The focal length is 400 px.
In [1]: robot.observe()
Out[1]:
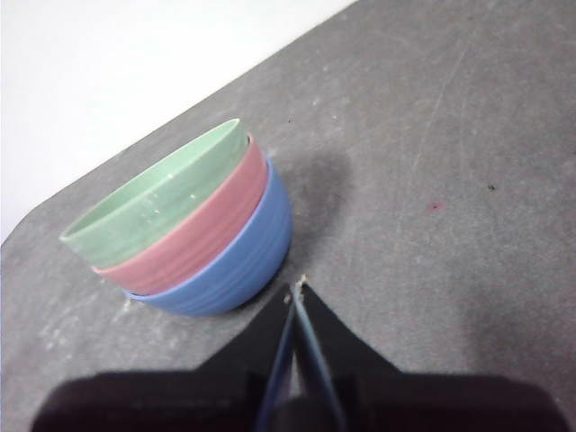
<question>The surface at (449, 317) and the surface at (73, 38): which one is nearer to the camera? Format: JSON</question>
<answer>{"result": "surface at (449, 317)"}</answer>
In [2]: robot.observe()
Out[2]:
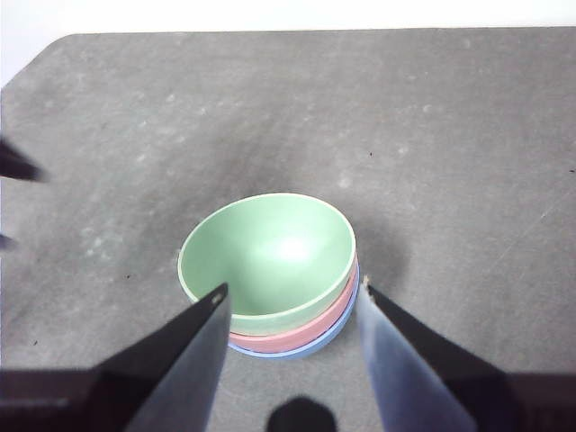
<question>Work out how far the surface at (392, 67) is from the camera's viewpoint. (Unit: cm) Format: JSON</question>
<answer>{"result_cm": 62.3}</answer>
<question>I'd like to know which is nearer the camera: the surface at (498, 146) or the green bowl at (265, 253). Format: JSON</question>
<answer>{"result": "green bowl at (265, 253)"}</answer>
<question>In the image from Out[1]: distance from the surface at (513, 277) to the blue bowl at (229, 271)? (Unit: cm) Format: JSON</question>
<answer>{"result_cm": 16.5}</answer>
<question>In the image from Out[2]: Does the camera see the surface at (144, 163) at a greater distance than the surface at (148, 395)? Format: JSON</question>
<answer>{"result": true}</answer>
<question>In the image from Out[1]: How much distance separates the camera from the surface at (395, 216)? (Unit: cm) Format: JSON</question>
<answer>{"result_cm": 29.6}</answer>
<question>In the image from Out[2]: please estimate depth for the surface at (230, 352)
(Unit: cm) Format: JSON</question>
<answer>{"result_cm": 40.6}</answer>
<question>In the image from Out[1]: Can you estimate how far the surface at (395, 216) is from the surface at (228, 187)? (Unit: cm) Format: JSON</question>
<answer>{"result_cm": 12.5}</answer>
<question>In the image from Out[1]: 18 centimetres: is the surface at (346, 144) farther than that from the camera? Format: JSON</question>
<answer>{"result": true}</answer>
